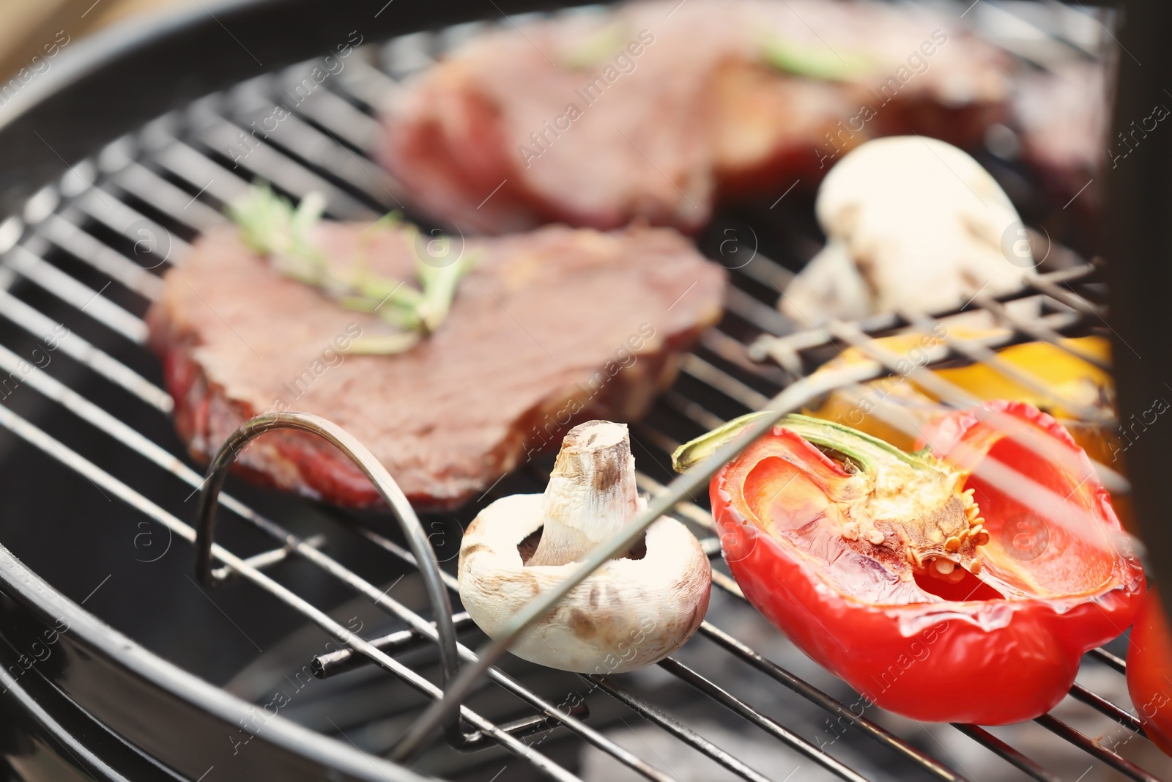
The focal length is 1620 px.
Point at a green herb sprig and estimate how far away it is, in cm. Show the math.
Pixel: (355, 283)
Opposite edges: (234, 204), (444, 319)
Size in pixels = √((444 − 234)² + (319 − 204)²) = 239 px
Real size ≈ 6.9 cm
Distance = focal length × real size / size in pixels = 1620 × 6.9 / 239 = 46.8 cm
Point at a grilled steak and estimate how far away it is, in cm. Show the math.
Pixel: (443, 387)
Opposite edges: (167, 382), (715, 322)
Size in pixels = √((715 − 167)² + (382 − 322)²) = 551 px
Real size ≈ 15.4 cm
Distance = focal length × real size / size in pixels = 1620 × 15.4 / 551 = 45.3 cm
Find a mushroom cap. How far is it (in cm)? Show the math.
Pixel: (593, 607)
Opposite edges: (460, 570), (706, 612)
Size in pixels = √((706 − 460)² + (612 − 570)²) = 250 px
Real size ≈ 5.2 cm
Distance = focal length × real size / size in pixels = 1620 × 5.2 / 250 = 33.7 cm
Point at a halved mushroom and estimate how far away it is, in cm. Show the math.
Pixel: (910, 234)
Opposite edges: (785, 289), (1013, 207)
Size in pixels = √((1013 − 785)² + (289 − 207)²) = 242 px
Real size ≈ 6.9 cm
Distance = focal length × real size / size in pixels = 1620 × 6.9 / 242 = 46.2 cm
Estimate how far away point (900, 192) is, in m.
0.460
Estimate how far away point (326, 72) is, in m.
0.559
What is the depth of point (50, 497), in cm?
46.8
